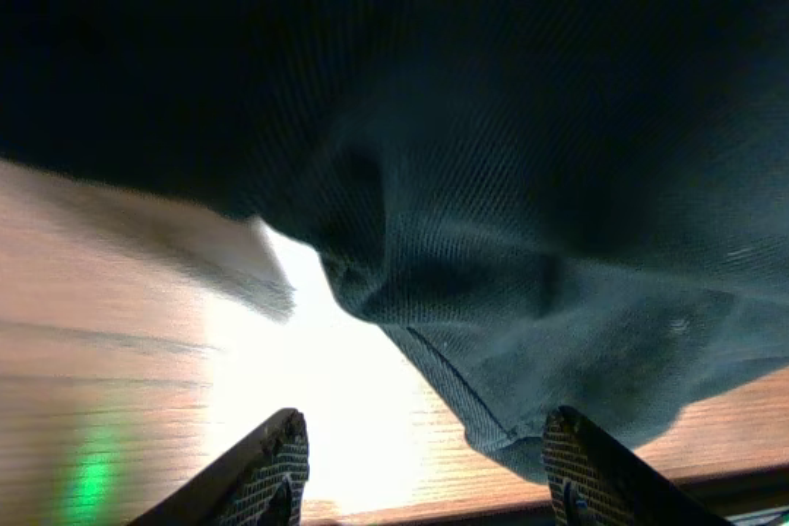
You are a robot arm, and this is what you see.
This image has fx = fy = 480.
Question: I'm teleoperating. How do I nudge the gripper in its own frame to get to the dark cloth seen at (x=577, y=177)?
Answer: 28 mm right, 49 mm up, 13 mm forward

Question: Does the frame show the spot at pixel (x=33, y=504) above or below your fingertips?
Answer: below

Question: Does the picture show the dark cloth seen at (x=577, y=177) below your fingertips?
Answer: no

